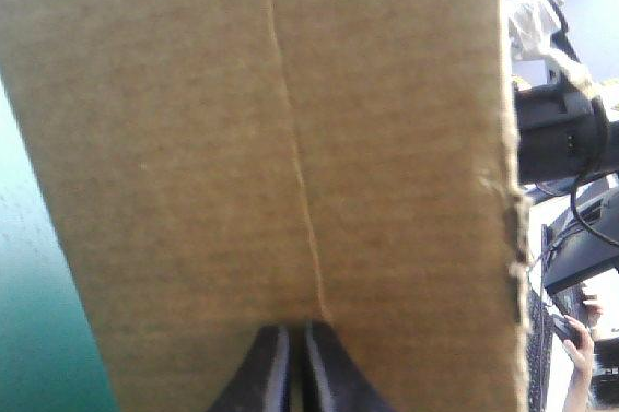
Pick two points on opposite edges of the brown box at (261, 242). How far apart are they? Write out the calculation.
True size ~ 9.9 cm
Endpoints: (61, 242), (514, 242)
Size in pixels = 514 - 61 = 453 px
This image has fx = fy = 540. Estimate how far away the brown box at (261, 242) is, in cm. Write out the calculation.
Depth = focal length * true size / size in pixels = 540 * 9.9 / 453 = 11.8 cm
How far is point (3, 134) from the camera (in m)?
0.400
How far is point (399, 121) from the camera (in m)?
0.102
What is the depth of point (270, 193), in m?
0.111
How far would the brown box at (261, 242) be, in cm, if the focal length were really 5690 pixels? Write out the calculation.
Depth = focal length * true size / size in pixels = 5690 * 9.9 / 453 = 124.4 cm
